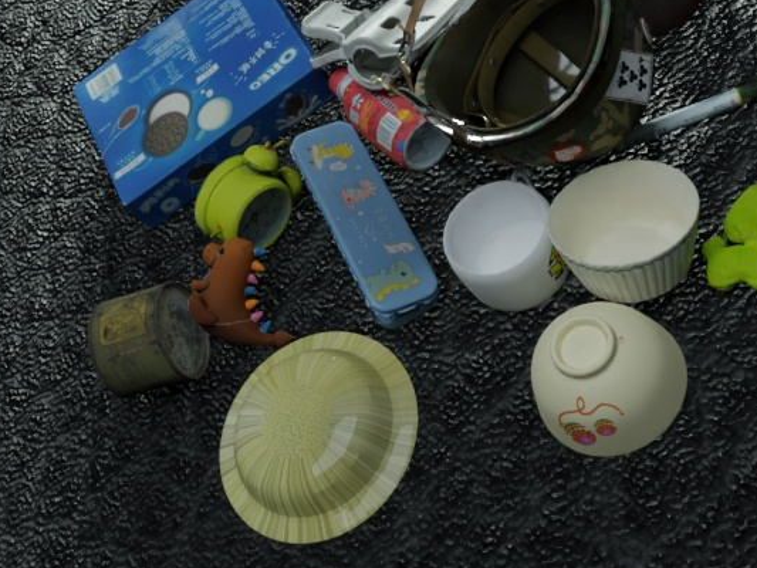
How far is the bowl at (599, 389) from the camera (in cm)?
96.8
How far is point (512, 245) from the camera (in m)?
1.03
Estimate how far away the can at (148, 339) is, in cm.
116.4
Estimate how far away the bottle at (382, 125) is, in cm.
119.6
